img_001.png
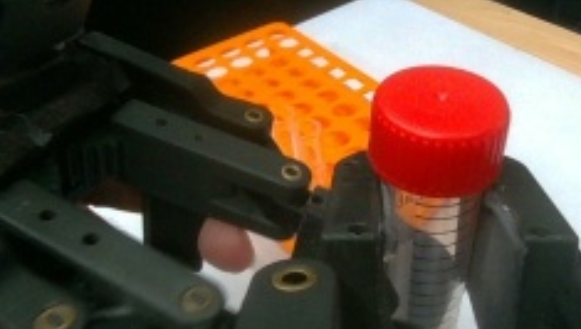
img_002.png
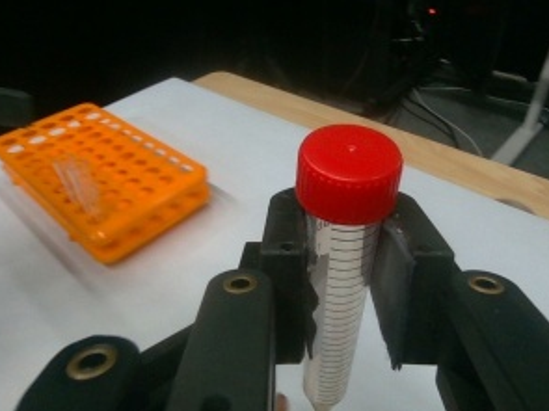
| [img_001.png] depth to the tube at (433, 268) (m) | 0.086 |
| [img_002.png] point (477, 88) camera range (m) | 1.606 |
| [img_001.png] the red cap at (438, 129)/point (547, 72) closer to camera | red cap at (438, 129) |
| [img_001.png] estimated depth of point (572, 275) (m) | 0.066 |
